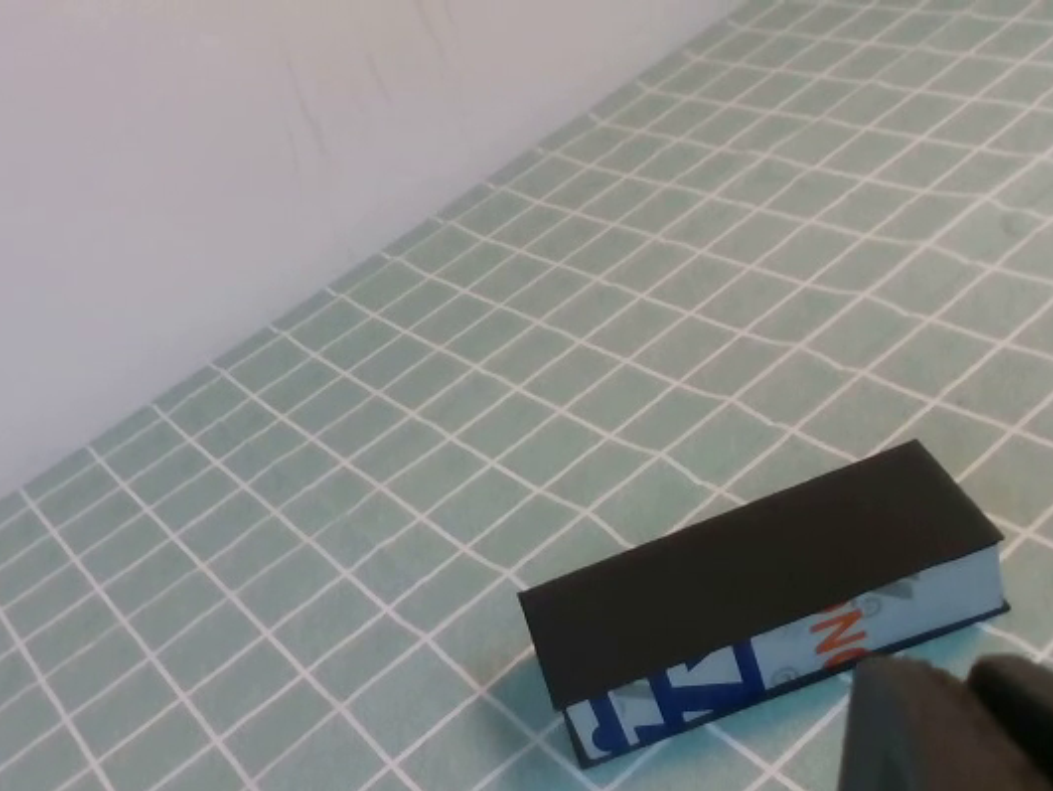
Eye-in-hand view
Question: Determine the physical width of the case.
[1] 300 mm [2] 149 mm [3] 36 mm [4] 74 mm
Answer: 4

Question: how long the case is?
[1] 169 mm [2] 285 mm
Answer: 1

